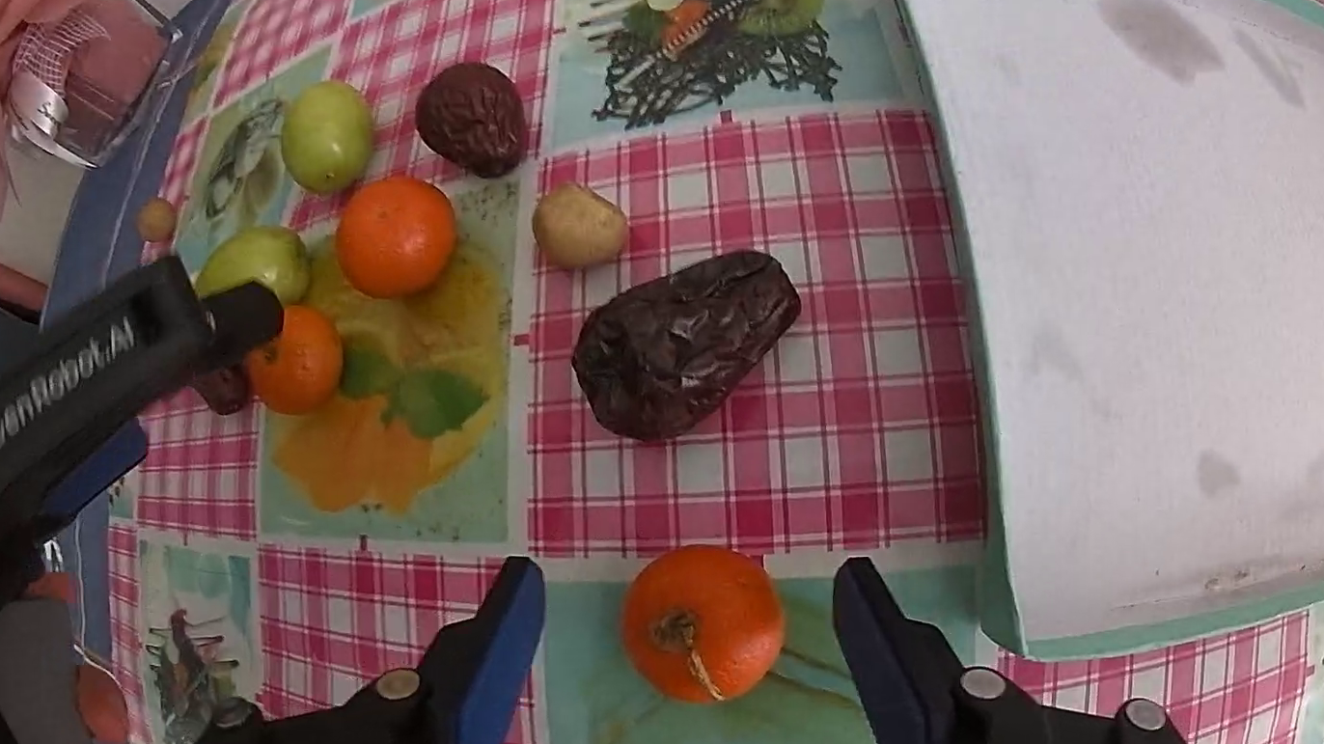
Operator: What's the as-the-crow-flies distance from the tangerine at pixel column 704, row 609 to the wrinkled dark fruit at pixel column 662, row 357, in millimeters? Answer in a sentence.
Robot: In the real scene, the tangerine at pixel column 704, row 609 and the wrinkled dark fruit at pixel column 662, row 357 are separated by 52 millimeters, point to point.
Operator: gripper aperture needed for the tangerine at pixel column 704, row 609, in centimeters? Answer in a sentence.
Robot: Edge to edge, the tangerine at pixel column 704, row 609 spans 3.5 centimeters.
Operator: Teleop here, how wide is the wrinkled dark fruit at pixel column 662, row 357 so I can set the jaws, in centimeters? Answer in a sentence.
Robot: The wrinkled dark fruit at pixel column 662, row 357 is approximately 3.3 centimeters in width.
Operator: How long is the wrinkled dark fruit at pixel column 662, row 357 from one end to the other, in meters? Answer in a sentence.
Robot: The estimated length of the wrinkled dark fruit at pixel column 662, row 357 is 0.054 meters.
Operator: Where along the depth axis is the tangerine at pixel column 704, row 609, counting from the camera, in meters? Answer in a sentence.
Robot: From the lens, the tangerine at pixel column 704, row 609 is about 0.115 meters away.
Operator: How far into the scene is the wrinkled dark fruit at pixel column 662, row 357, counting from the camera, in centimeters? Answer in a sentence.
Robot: The depth of the wrinkled dark fruit at pixel column 662, row 357 is 12.2 centimeters.
